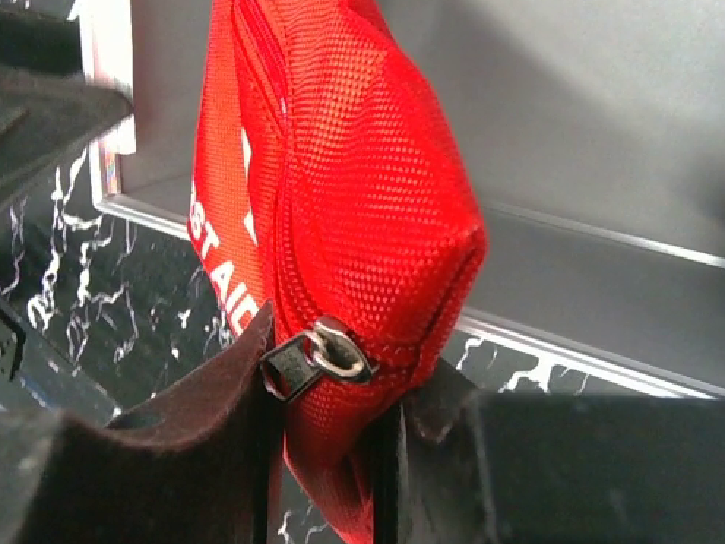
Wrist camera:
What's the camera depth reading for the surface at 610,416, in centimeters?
3.4
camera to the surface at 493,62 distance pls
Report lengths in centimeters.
25.3
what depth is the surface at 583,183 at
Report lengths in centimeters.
25.5
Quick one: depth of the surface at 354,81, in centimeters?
9.3
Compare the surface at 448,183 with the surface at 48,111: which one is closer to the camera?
surface at 448,183
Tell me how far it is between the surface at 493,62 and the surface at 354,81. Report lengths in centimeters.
18.2
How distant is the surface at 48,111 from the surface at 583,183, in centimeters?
21.6
